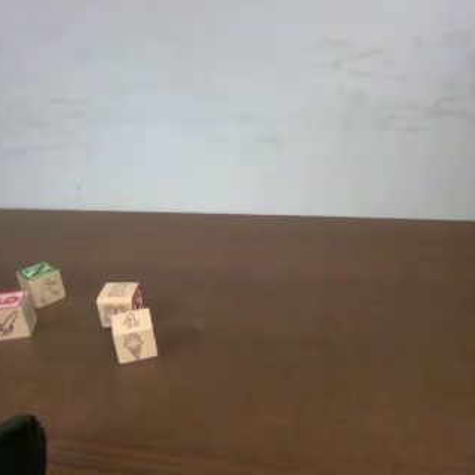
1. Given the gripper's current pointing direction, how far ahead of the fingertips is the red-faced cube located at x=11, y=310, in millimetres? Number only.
278
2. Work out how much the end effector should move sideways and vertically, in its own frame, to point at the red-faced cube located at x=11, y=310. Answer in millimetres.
222 to the left; 131 down
